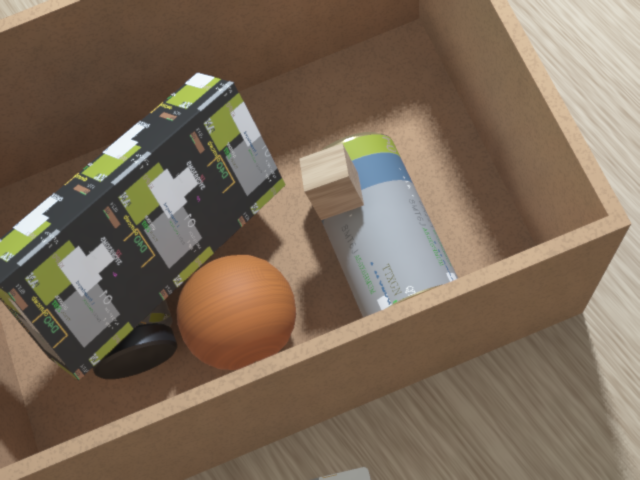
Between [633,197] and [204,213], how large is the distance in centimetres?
29.5

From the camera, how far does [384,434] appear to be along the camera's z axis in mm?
646

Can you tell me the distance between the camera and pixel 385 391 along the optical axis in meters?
0.643

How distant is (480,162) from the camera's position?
700 mm

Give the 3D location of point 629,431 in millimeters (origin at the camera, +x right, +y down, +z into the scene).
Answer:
(197, 122, 631)

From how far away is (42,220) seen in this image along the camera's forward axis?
0.573 m

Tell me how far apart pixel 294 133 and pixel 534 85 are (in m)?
0.230

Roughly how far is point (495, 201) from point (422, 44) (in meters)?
0.136

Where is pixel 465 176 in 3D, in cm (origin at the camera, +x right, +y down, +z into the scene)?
(10.3, -4.5, 69.8)

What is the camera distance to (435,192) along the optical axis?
2.283 ft

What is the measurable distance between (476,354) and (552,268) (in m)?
0.143

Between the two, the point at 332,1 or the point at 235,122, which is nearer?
the point at 235,122

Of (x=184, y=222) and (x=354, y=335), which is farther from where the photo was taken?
(x=184, y=222)

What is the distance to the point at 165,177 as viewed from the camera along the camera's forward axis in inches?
23.48

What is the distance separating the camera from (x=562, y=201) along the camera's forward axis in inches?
22.53

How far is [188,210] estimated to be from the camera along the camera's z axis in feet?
2.016
